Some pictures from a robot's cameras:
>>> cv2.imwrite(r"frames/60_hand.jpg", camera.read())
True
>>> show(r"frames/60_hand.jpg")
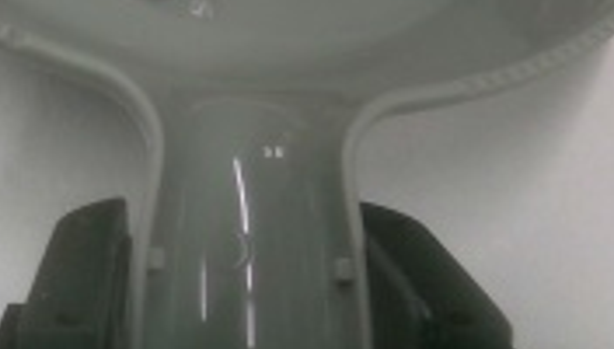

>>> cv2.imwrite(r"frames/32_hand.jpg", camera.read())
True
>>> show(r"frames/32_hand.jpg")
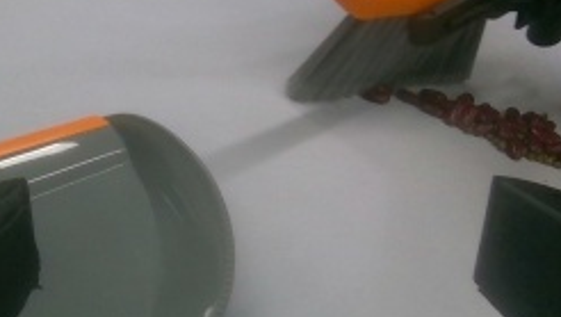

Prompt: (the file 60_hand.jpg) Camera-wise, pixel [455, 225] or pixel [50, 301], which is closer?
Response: Pixel [50, 301].

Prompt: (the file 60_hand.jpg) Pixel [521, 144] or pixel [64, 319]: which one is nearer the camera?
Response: Pixel [64, 319].

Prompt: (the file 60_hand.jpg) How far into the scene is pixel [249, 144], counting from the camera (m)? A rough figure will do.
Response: 0.09 m.

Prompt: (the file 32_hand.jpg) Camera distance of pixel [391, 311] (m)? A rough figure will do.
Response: 0.20 m.

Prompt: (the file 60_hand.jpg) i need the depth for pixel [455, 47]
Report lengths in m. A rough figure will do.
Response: 0.17 m.

